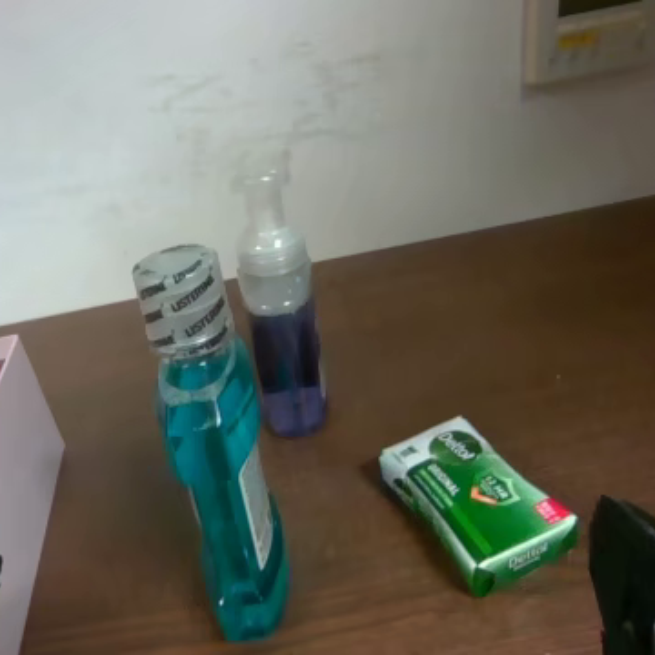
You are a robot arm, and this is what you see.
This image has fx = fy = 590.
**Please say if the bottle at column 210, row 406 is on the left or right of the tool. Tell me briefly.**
Left, I think.

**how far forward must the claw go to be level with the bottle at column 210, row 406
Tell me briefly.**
4 inches forward.

